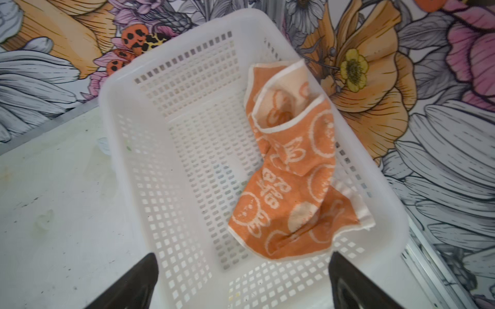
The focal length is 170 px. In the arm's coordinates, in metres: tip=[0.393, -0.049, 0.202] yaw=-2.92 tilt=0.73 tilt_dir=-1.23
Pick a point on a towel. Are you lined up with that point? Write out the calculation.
Towel: at (296, 207)
Spot straight below the gripper: (253, 230)
Gap right in the picture ≈ 0.064 m
Gap up in the picture ≈ 0.031 m
Picture right, in the arm's axes = (cos(yaw), sin(yaw)) = (cos(-2.92), sin(-2.92)) = (-0.976, -0.220)
Picture up, in the arm's axes = (-sin(yaw), cos(yaw)) = (0.220, -0.976)
Move = gap right * picture right + gap up * picture up = 0.064 * (-0.976, -0.220) + 0.031 * (0.220, -0.976) = (-0.056, -0.044) m
Goal = tip + move = (0.393, -0.049) + (-0.056, -0.044) = (0.337, -0.093) m
Distance to move = sqrt((-0.056)^2 + (-0.044)^2) = 0.071 m
Lined up (within 0.02 m)? 0.071 >= 0.02, so no
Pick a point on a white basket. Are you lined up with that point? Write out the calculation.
White basket: at (186, 157)
Spot straight below the gripper: (253, 230)
Gap right in the picture ≈ -0.122 m
Gap up in the picture ≈ 0.118 m
Picture right, in the arm's axes = (cos(yaw), sin(yaw)) = (cos(-2.92), sin(-2.92)) = (-0.976, -0.220)
Picture up, in the arm's axes = (-sin(yaw), cos(yaw)) = (0.220, -0.976)
Move = gap right * picture right + gap up * picture up = -0.122 * (-0.976, -0.220) + 0.118 * (0.220, -0.976) = (0.145, -0.088) m
Goal = tip + move = (0.393, -0.049) + (0.145, -0.088) = (0.538, -0.137) m
Distance to move = sqrt(0.145^2 + (-0.088)^2) = 0.170 m
Lined up (within 0.02 m)? 0.170 >= 0.02, so no
